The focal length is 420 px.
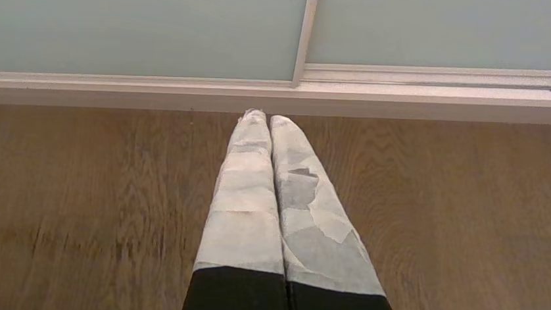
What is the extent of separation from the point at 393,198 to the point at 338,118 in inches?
6.91

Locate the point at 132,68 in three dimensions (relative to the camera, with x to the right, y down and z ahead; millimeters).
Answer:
(-252, -152, 721)

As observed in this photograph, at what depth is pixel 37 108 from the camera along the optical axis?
2.542ft

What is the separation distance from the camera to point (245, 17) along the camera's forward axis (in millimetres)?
609

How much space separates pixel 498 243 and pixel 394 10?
17.04 inches

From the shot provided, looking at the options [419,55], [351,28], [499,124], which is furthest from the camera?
[499,124]

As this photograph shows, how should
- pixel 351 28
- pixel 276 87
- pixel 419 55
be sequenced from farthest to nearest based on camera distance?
pixel 276 87, pixel 419 55, pixel 351 28

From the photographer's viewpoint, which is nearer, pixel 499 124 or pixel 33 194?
pixel 33 194

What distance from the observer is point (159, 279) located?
2.188 feet

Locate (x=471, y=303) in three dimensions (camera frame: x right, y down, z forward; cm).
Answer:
(30.4, 23.2, 70.4)

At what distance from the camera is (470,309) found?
0.700 m

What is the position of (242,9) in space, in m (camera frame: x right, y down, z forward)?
(-0.047, -0.206, 0.596)

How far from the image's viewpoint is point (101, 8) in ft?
1.925

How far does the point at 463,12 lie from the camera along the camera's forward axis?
60.3 cm

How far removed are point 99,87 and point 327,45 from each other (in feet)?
1.340

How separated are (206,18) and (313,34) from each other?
158 mm

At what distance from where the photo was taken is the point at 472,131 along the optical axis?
0.836 metres

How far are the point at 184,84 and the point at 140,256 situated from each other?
12.08 inches

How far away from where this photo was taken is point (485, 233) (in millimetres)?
757

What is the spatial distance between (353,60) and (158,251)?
44.0 centimetres

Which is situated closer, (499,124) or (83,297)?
(83,297)

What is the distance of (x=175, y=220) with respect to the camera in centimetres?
70.9
